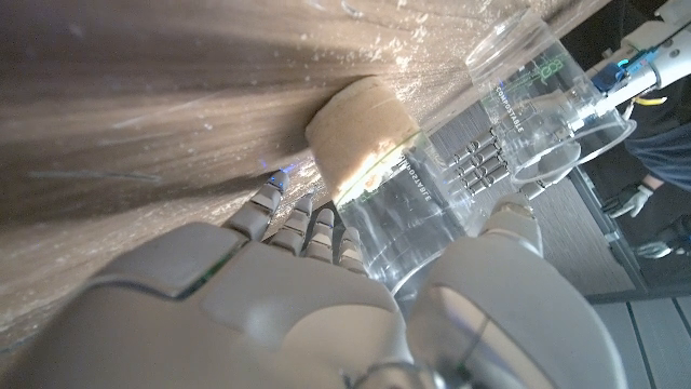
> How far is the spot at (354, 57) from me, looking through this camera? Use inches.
About 4.4 in
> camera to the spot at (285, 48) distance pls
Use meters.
About 0.081 m
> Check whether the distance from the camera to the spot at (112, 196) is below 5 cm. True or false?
False
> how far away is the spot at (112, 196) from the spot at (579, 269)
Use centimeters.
About 242.2 cm
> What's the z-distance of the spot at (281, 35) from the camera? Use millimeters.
About 76 mm
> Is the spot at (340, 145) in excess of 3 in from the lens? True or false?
True
